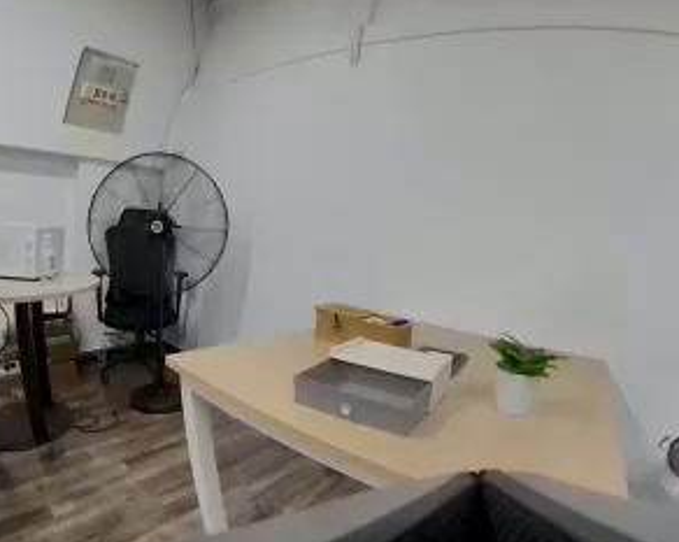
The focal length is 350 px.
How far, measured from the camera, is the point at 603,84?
3.403ft

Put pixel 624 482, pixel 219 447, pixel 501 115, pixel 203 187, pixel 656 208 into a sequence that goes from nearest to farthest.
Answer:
pixel 624 482, pixel 656 208, pixel 501 115, pixel 219 447, pixel 203 187

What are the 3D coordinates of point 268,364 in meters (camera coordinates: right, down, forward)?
(-0.180, 0.224, 0.880)

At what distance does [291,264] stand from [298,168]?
53.7cm

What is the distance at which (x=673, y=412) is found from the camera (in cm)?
81.8

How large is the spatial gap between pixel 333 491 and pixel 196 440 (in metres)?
0.82

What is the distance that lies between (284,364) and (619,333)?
1140 mm

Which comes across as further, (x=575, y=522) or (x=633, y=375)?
(x=633, y=375)

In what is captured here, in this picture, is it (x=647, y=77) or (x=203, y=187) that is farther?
(x=203, y=187)

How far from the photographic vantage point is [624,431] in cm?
93.2

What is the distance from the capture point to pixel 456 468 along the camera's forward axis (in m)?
0.45

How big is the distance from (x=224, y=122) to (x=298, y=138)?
853 mm

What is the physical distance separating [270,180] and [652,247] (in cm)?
202.6

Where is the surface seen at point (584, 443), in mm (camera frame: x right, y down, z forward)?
(429, 319, 482)

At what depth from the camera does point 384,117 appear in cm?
168.5

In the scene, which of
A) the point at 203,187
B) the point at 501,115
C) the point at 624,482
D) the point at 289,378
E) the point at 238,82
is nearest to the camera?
the point at 624,482

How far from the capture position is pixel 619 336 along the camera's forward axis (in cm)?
97.7

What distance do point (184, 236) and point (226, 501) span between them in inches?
64.37

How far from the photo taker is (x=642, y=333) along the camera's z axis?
92.1 cm

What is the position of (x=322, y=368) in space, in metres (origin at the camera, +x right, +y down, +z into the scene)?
(-0.041, 0.200, 0.727)

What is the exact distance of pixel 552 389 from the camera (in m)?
0.74

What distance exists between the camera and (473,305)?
136.1 cm

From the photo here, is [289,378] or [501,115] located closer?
[289,378]
